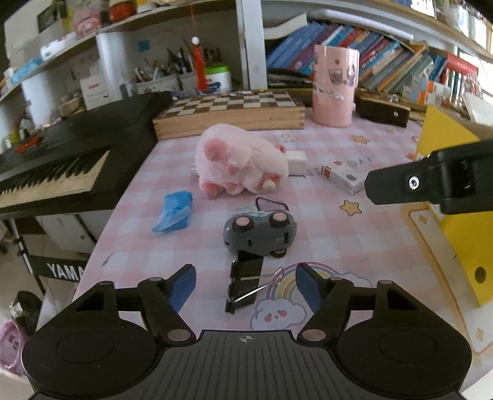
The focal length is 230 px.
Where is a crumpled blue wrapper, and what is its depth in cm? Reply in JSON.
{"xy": [174, 211], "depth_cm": 22.5}
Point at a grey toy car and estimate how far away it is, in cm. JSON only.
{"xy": [261, 232], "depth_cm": 18.2}
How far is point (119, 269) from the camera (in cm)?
20.0
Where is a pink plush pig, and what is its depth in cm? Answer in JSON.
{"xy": [240, 165], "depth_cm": 22.9}
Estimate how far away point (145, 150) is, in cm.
37.6
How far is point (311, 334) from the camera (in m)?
0.061
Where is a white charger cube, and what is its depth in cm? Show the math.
Pixel: (296, 159)
Opposite edges: (295, 150), (295, 175)
Size in pixels = 175 - 150 = 25 px
Real size: about 3.2 cm
Distance from the camera = focal length * real size / size in pixels = 230 * 3.2 / 25 = 29.4 cm
